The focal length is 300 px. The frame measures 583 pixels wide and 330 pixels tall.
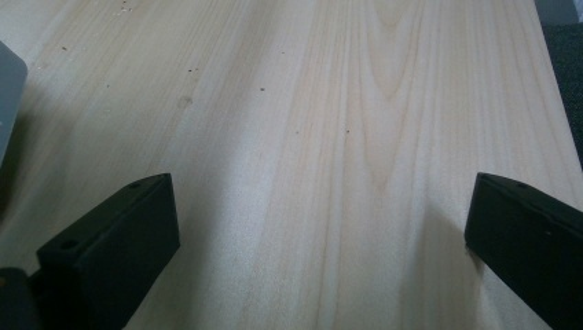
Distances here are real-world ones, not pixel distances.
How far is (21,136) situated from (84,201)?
4.1 cm

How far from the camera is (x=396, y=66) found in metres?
0.133

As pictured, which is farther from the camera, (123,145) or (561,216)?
(123,145)

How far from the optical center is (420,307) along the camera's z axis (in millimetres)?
88

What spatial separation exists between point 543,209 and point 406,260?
4.0 centimetres

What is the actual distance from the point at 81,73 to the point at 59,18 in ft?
0.138

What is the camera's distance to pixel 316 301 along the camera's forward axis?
88mm

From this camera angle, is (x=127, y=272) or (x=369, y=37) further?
(x=369, y=37)

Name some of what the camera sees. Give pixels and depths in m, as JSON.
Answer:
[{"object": "desk", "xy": [330, 138], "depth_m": 0.115}]

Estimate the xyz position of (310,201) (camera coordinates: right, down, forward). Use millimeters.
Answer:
(6, 12, 103)

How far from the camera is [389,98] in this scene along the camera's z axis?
0.125 meters

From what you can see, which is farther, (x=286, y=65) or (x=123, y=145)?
(x=286, y=65)

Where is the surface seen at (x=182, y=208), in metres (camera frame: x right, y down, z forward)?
(-0.037, 0.015, 0.101)

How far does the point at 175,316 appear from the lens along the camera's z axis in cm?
8.6

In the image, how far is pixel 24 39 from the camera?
0.137 metres

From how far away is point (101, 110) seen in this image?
119mm

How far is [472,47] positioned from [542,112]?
0.042m

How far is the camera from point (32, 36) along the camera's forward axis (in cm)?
13.8
